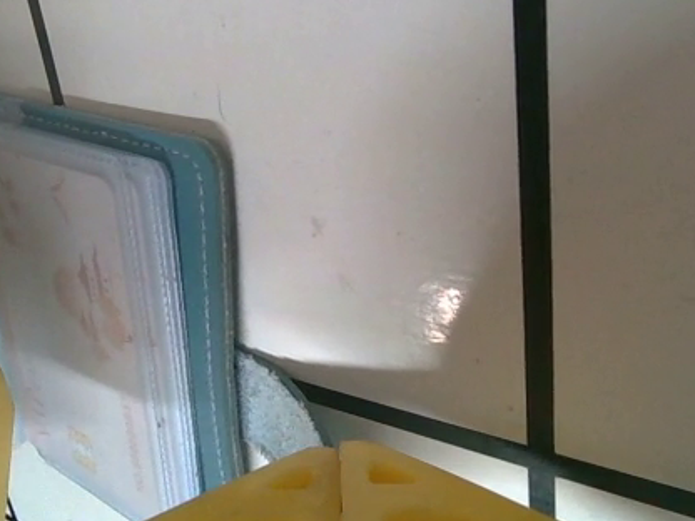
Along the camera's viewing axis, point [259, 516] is 71 millimetres out.
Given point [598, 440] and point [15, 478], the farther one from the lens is point [15, 478].
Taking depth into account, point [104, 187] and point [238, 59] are 37 millimetres apart.
